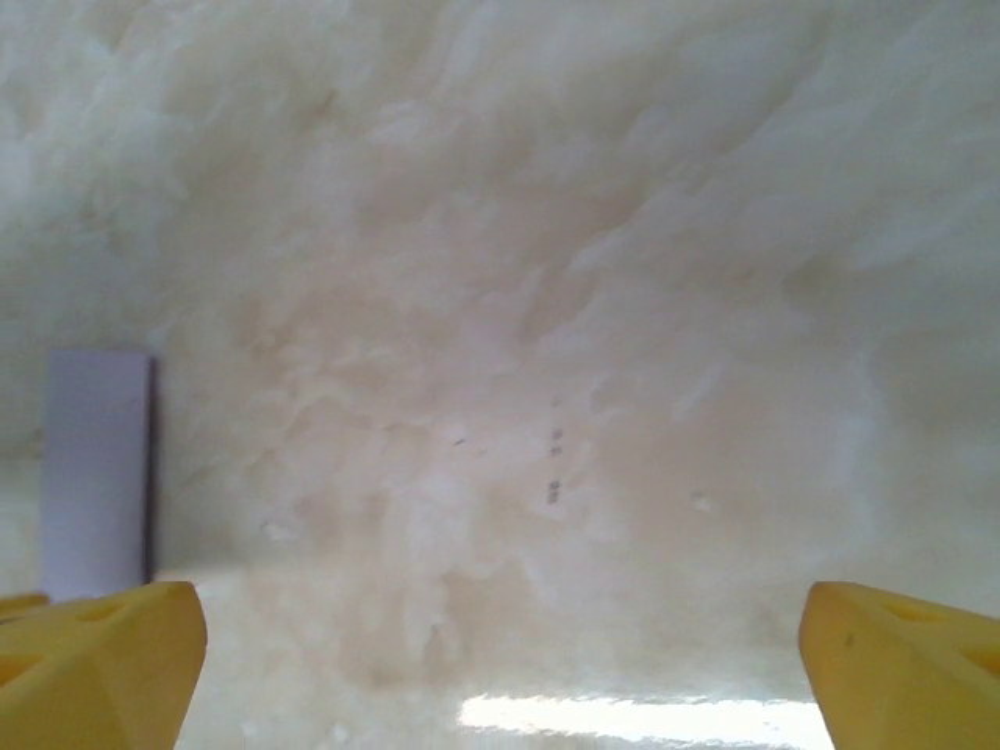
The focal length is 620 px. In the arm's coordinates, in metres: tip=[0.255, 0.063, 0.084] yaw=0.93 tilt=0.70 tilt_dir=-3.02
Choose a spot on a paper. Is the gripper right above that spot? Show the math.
Paper: pixel (97, 469)
Going straight down, the gripper lands at: (650, 527)
Offset right in the picture ≈ -0.258 m
Offset up in the picture ≈ 0.002 m
Picture right, in the arm's axes = (cos(yaw), sin(yaw)) = (cos(0.93), sin(0.93)) = (0.598, 0.802)
Picture up, in the arm's axes = (-sin(yaw), cos(yaw)) = (-0.802, 0.598)
Move = offset right · picture right + offset up · picture up = -0.258 · (0.598, 0.802) + 0.002 · (-0.802, 0.598) = (-0.156, -0.206) m
New position = tip + move = (0.255, 0.063) + (-0.156, -0.206) = (0.099, -0.143) m
Length of the move = √((-0.156)² + (-0.206)²) = 0.258 m
Lined up (within 0.02 m)? 0.258 ≥ 0.02, so no
